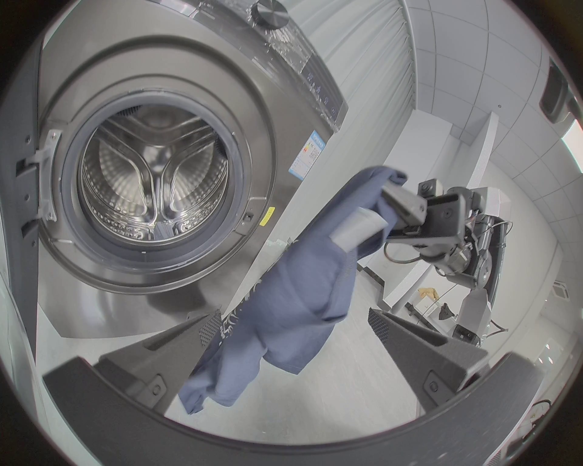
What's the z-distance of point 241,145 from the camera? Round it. 26 cm
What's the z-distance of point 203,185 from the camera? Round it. 55 cm
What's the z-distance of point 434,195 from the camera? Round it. 16 cm
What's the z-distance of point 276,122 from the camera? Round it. 26 cm
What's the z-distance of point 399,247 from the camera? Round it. 221 cm
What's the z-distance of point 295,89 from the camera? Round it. 23 cm
